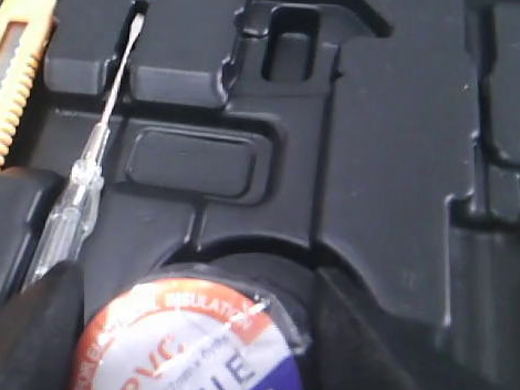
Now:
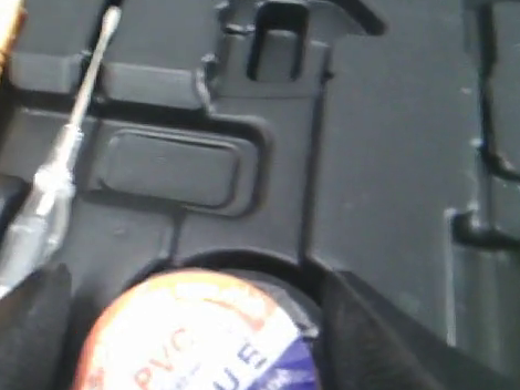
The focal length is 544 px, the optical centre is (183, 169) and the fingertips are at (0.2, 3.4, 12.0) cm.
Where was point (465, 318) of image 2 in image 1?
[460, 294]
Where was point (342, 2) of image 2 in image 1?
[352, 6]
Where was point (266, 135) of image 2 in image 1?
[279, 131]
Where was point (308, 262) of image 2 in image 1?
[317, 243]
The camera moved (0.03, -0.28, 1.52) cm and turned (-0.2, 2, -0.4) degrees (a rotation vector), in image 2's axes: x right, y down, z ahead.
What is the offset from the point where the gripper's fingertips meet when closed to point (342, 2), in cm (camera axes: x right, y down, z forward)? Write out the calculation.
Match in image 1: (352, 6)
Lens distortion: small, but there's too little parallax to triangulate reliably
Depth by eye: about 19.1 cm
Right of the camera = (x - centre x) * depth / focal length = (342 - 183) * 19.1 / 544 = 5.6 cm
Down from the camera = (y - centre y) * depth / focal length = (2 - 169) * 19.1 / 544 = -5.9 cm
Offset = (right, down, depth) - fingertips = (5.6, -5.9, 19.1) - (0.2, 3.4, 12.0) = (5.4, -9.3, 7.1) cm
Would closing now pinch that exact spot? no
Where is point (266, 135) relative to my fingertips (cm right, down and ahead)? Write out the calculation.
Match in image 1: (279, 131)
Lens distortion: small
Corrected for the turn = (279, 131) rotated by (0.2, -2, 0.4) degrees = (260, 130)
Parallax in x = 260 - 266 = -6 px, too small to triangulate
Depth by eye: about 16.8 cm
Right of the camera = (x - centre x) * depth / focal length = (266 - 183) * 16.8 / 544 = 2.6 cm
Down from the camera = (y - centre y) * depth / focal length = (135 - 169) * 16.8 / 544 = -1.1 cm
Offset = (right, down, depth) - fingertips = (2.6, -1.1, 16.8) - (0.2, 3.4, 12.0) = (2.4, -4.5, 4.8) cm
Would closing now pinch that exact spot? no
